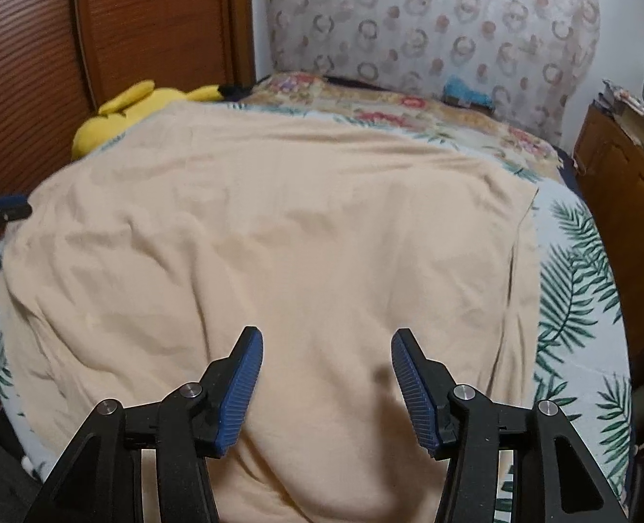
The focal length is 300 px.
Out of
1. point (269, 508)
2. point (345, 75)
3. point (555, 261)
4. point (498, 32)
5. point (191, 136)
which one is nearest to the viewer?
point (269, 508)

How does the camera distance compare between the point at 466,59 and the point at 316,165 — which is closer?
the point at 316,165

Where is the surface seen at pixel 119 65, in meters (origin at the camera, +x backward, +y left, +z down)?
(-0.636, 0.657, -0.625)

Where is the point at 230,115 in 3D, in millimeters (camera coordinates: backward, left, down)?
(-367, 129, -203)

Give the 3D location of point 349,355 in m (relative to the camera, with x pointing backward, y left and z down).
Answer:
(-0.147, -0.014, 0.048)

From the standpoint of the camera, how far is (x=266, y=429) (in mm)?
117

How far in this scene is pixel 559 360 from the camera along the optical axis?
14.1cm

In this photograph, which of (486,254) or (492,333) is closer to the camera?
(492,333)

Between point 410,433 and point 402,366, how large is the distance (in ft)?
0.13

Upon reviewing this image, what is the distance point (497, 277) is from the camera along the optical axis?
0.16 metres

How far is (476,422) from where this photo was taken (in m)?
0.06

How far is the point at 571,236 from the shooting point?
0.714 feet

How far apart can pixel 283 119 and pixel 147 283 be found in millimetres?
268

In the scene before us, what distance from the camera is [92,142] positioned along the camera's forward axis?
538 mm

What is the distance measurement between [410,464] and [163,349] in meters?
0.14

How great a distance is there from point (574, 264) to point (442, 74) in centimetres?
193.2

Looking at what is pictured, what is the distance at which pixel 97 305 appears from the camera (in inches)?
6.50

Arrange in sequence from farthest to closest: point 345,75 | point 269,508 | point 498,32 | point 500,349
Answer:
1. point 345,75
2. point 498,32
3. point 500,349
4. point 269,508

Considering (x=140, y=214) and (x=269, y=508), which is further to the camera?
(x=140, y=214)

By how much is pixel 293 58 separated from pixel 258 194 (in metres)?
2.19

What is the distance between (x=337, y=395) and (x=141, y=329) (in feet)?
0.40

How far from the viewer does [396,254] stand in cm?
19.0

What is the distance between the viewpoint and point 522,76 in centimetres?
129.7
